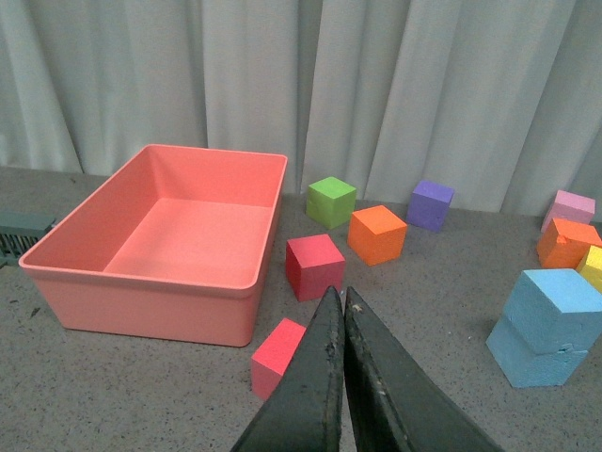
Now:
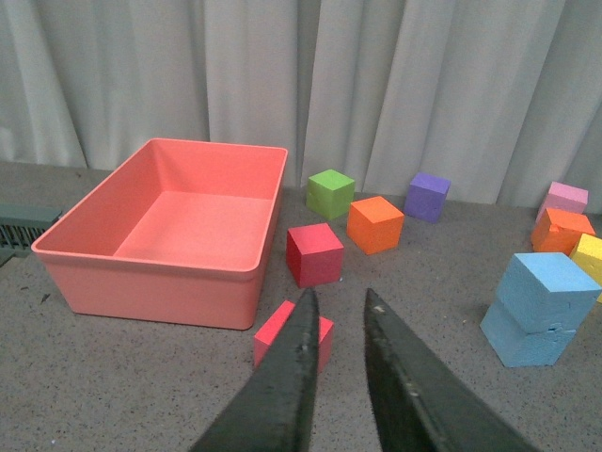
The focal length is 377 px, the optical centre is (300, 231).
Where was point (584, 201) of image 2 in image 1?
[591, 211]
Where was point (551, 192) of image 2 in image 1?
[557, 201]
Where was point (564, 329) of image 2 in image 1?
[576, 349]
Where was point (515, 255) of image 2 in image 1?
[525, 272]
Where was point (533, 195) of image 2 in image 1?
[539, 203]
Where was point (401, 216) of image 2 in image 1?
[403, 226]
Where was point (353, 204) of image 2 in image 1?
[354, 214]
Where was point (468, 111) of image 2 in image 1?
[473, 118]
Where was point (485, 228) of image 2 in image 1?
[490, 237]
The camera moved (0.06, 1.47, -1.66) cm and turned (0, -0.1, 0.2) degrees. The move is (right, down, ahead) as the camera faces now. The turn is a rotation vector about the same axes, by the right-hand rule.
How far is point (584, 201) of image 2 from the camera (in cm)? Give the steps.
Match in image 1: (591, 211)
Lens distortion: small
With the camera's turn undone = (591, 211) rotated by (0, 0.1, -0.2) degrees = (592, 210)
Disparity in y = 210 - 201 = 9 px, too small to triangulate
Depth ~ 63.3 cm
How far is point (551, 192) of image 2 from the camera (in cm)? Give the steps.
Match in image 1: (557, 201)
Lens distortion: small
With the camera's turn undone = (557, 201) rotated by (0, 0.1, -0.2) degrees = (558, 200)
Disparity in y = 200 - 192 = 8 px, too small to triangulate
Depth ~ 65.4 cm
